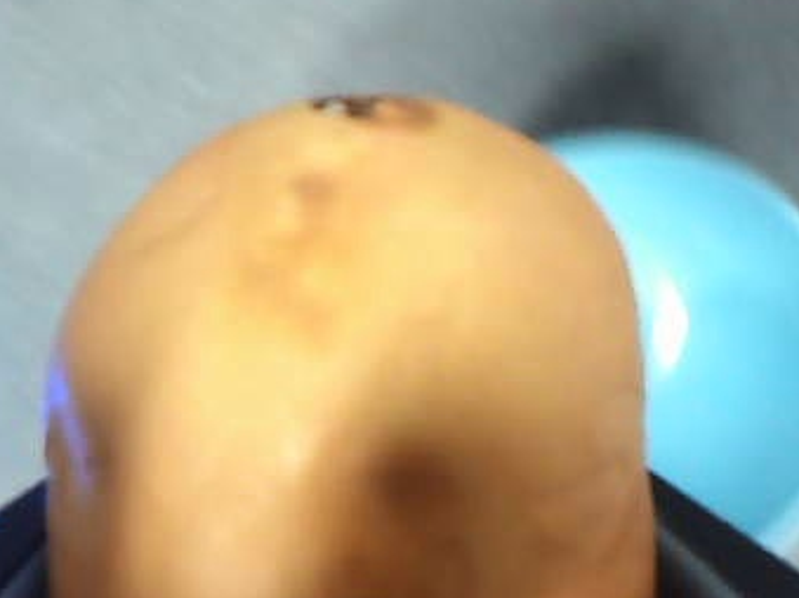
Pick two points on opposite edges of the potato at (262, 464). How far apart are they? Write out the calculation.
Physical size ~ 5.1 cm
Edges: (50, 464), (644, 464)
Size in the image = 644 - 50 = 594 px
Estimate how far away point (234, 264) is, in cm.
8.2
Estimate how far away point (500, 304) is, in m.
0.082
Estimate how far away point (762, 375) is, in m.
0.287
